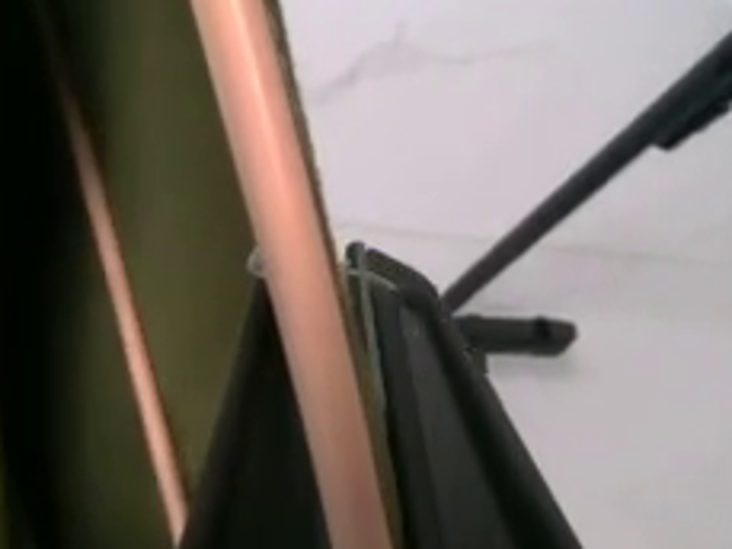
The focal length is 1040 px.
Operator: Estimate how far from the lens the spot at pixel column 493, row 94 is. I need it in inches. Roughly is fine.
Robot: 55 in, roughly.
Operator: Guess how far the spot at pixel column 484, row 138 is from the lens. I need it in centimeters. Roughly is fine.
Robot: Close to 136 cm.
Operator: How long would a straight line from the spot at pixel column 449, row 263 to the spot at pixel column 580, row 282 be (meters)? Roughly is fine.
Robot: I get 0.18 m.
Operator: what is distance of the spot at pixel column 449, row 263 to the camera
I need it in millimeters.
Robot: Looks like 1267 mm.
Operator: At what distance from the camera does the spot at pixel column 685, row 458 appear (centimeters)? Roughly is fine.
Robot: Depth: 128 cm.
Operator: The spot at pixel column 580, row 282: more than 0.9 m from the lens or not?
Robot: yes
